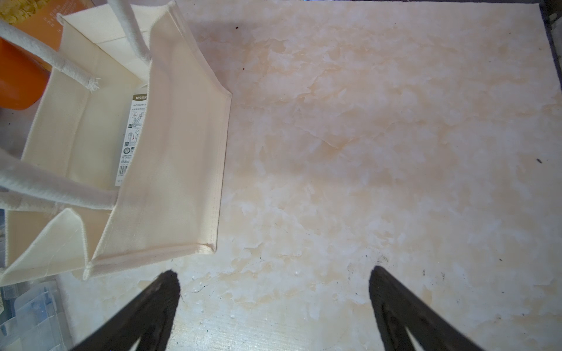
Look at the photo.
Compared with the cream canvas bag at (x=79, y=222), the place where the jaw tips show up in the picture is lower.
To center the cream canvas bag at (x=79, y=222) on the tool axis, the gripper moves 16 cm left and 2 cm down.
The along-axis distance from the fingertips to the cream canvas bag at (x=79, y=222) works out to 6 cm.
